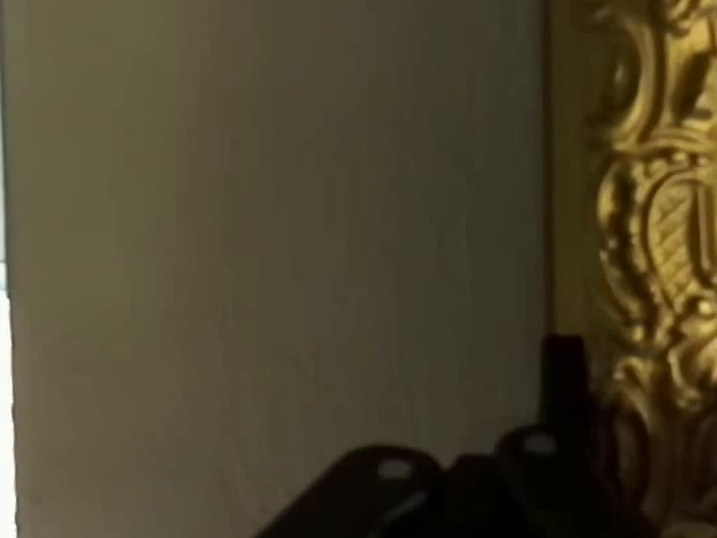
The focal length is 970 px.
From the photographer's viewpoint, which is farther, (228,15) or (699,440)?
(228,15)

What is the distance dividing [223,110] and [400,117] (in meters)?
0.033

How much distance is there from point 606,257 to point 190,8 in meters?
0.096

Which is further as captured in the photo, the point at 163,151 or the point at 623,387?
the point at 163,151

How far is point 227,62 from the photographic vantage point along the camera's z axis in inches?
7.32

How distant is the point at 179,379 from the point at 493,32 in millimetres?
87

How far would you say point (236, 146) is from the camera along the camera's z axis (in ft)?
0.602

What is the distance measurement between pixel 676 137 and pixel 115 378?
0.106m

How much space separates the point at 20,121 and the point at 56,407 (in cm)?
5.1

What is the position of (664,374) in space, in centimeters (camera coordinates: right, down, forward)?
(4.4, 1.5, 13.5)

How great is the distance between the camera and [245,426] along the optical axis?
0.179 meters

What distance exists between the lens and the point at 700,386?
136mm

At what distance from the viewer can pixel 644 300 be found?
13.5 centimetres

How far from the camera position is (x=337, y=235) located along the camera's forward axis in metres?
0.182

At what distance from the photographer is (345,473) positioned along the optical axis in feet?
0.390

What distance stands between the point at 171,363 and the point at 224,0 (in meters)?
0.068

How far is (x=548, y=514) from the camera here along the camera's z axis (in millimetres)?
103

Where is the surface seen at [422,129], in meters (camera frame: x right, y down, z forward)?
(0.012, -0.027, 0.185)

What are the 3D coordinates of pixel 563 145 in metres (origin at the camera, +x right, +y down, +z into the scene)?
(0.032, -0.019, 0.150)

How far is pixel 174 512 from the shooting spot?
17.9 centimetres

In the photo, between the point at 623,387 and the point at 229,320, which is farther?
the point at 229,320
